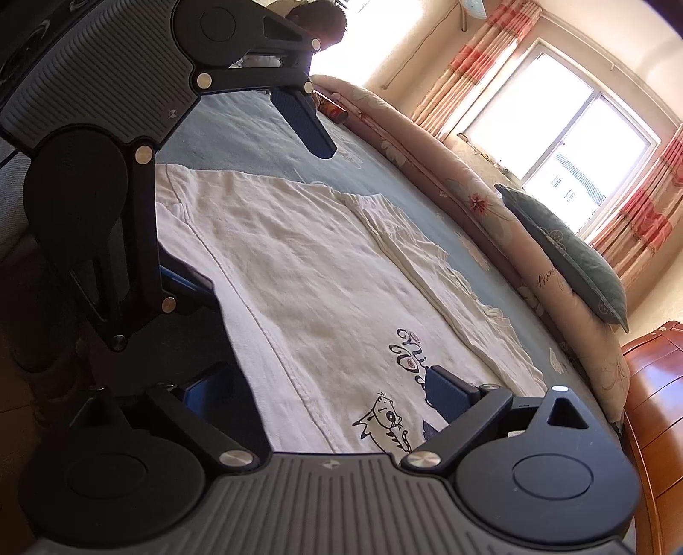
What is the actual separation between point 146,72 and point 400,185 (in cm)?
84.5

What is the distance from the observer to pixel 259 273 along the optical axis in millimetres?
237

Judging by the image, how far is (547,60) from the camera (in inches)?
69.37

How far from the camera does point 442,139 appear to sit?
241.2cm

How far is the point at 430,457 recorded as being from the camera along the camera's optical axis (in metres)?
0.06

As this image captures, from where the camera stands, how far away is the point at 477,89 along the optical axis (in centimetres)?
209.5

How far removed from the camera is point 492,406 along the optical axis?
0.08m

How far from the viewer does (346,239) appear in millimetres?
366

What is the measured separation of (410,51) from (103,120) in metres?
2.95

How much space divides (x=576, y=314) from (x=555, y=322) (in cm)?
8.2

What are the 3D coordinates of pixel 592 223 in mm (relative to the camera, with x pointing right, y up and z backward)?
(2095, 555, -1862)

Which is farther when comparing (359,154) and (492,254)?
(492,254)

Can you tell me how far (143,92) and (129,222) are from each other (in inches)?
2.00

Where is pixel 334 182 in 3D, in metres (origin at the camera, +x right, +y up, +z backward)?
(0.004, 0.176, -0.491)

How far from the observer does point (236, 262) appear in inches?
9.07

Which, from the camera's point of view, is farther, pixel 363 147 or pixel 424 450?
pixel 363 147

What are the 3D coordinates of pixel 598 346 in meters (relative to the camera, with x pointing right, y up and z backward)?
(0.872, -0.177, -0.754)

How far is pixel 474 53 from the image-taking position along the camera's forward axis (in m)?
1.98

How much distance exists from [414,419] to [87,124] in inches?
9.91

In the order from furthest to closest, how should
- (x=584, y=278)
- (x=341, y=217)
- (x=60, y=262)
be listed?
(x=584, y=278)
(x=341, y=217)
(x=60, y=262)

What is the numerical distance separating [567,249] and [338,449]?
111.7 cm

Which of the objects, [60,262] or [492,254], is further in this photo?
[492,254]

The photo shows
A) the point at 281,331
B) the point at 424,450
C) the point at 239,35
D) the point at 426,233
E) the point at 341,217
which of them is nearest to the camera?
the point at 424,450
